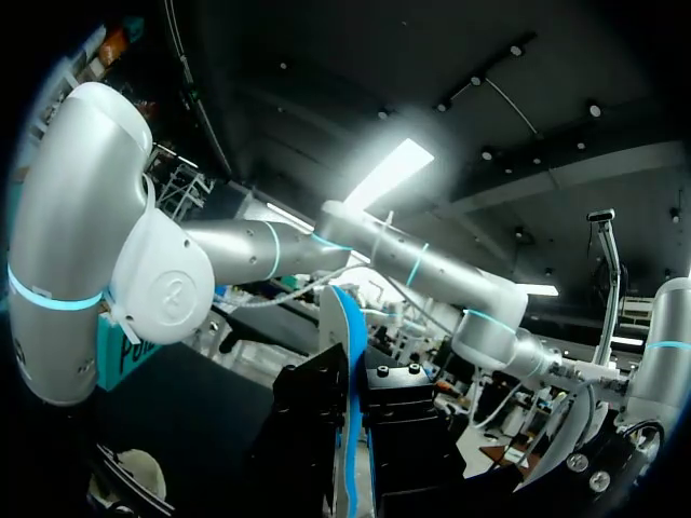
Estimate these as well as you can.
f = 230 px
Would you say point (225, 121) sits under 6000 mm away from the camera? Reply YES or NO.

YES

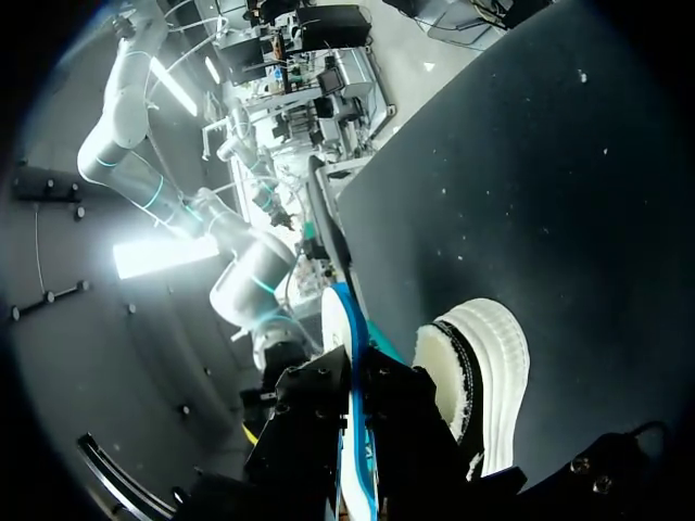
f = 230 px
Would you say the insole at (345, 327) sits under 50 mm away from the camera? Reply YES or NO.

NO

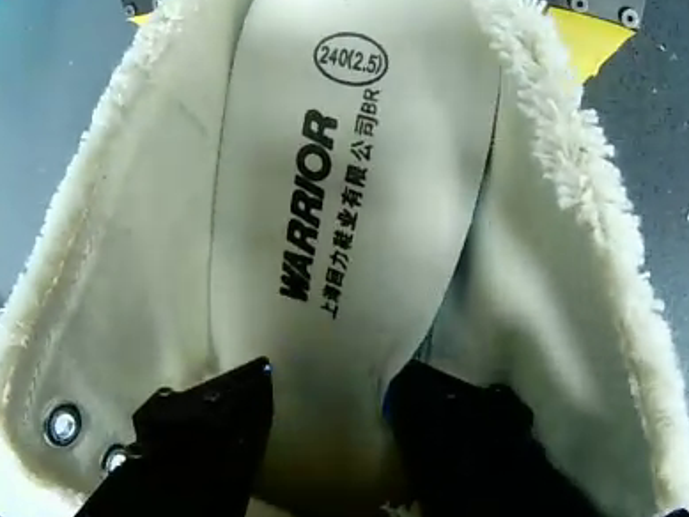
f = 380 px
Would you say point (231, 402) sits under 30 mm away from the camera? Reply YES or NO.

NO

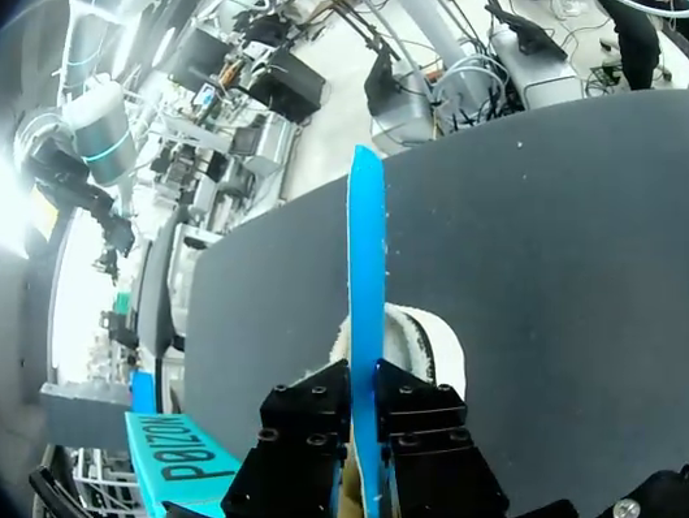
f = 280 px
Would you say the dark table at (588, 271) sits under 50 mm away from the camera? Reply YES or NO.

NO

